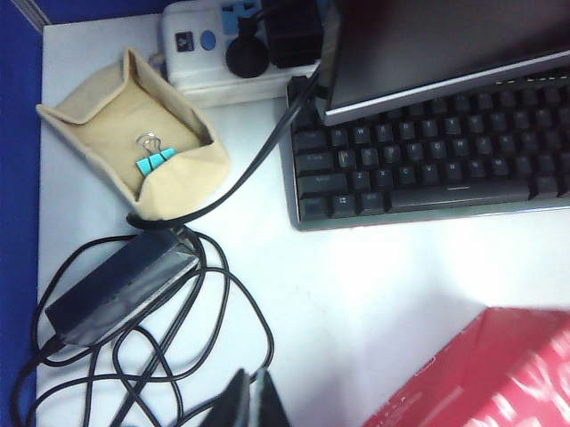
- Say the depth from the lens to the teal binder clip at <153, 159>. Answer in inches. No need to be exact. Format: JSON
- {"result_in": 14}
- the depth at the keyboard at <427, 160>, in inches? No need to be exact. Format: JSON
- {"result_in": 13}
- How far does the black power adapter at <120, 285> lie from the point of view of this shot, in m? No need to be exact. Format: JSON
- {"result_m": 0.29}
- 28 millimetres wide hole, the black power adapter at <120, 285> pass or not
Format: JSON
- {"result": false}
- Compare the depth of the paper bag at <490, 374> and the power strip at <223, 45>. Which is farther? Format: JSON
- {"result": "power strip"}
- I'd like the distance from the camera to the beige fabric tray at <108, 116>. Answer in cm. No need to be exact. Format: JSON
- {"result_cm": 37}
